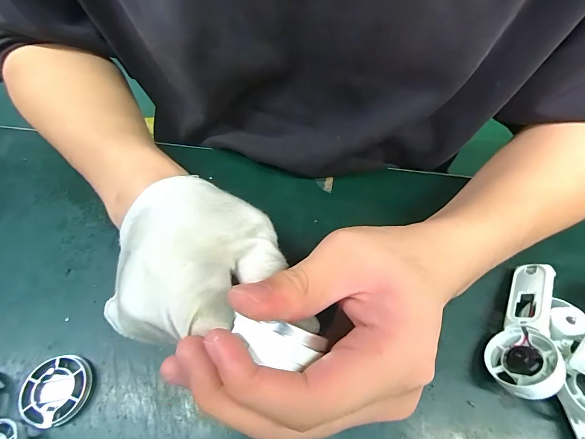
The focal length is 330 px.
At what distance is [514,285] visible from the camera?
23.1cm

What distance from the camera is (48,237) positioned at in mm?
258

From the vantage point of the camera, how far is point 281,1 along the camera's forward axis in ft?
0.623

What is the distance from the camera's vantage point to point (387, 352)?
11.3cm

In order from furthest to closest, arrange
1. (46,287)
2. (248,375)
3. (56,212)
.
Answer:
(56,212) → (46,287) → (248,375)

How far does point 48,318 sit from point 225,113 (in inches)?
7.64

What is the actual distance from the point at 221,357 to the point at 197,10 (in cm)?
19.2

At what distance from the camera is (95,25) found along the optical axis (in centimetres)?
25.7

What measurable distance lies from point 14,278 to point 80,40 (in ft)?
0.637

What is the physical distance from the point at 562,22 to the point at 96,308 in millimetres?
332

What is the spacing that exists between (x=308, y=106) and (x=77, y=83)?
6.95 inches

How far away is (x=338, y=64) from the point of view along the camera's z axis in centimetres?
21.7

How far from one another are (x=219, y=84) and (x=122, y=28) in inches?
3.57

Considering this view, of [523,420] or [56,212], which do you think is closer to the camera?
[523,420]

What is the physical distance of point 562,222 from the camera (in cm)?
21.2

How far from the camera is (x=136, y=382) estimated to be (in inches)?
8.19

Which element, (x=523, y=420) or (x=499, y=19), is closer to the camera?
(x=499, y=19)

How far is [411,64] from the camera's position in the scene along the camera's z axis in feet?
0.660

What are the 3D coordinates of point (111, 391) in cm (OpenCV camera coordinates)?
(-11.1, 10.6, 20.5)

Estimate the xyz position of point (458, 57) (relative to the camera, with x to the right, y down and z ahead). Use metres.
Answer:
(0.098, -0.095, 0.194)

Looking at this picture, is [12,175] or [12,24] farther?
[12,175]

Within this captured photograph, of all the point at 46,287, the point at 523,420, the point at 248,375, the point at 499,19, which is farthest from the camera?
the point at 46,287

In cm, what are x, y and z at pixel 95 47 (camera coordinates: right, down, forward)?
(-16.6, -14.5, 28.0)
